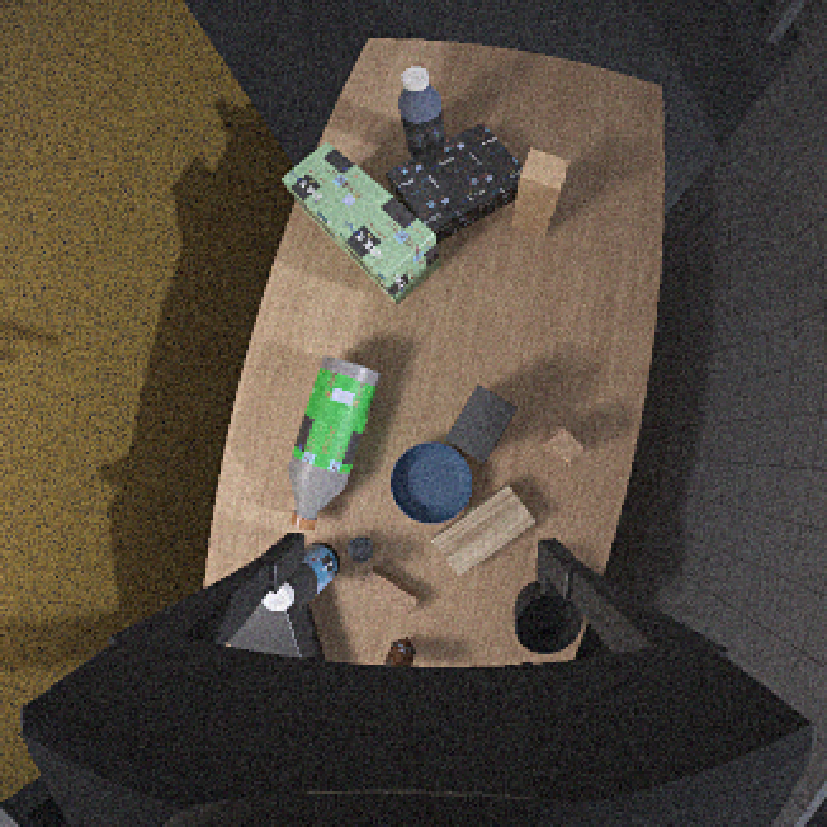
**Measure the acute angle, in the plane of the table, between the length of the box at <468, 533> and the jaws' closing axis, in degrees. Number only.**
38

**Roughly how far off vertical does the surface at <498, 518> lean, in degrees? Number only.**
90

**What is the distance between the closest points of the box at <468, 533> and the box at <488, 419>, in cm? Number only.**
4

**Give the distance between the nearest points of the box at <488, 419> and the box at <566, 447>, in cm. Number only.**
5

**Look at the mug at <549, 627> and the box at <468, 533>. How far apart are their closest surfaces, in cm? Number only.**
4

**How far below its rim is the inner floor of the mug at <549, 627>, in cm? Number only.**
6

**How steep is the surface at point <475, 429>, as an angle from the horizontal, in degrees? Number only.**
0

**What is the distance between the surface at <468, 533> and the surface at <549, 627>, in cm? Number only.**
17

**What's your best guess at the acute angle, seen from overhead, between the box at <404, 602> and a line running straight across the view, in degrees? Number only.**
32

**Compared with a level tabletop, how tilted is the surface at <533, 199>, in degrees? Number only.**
90

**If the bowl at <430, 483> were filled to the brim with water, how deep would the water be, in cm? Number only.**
2

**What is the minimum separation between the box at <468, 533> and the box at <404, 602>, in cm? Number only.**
6

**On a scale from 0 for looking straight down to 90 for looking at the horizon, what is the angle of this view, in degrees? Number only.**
8

